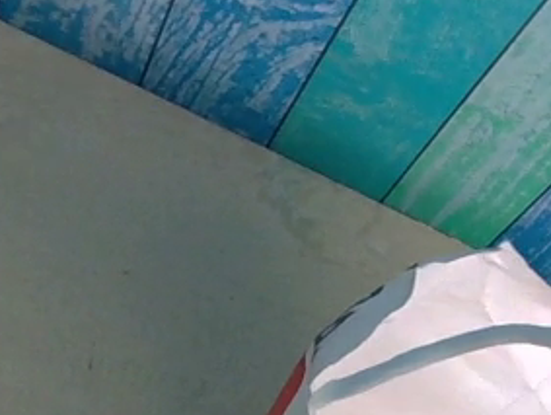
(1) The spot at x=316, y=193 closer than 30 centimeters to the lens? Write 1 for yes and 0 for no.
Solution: 0
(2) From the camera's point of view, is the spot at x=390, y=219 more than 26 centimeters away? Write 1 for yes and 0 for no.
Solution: 1
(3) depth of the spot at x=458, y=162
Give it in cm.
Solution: 54.2 centimeters
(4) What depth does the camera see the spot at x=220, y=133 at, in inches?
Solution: 21.1 inches
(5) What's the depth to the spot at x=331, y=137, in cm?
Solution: 55.0 centimeters
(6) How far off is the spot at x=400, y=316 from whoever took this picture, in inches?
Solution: 6.6 inches
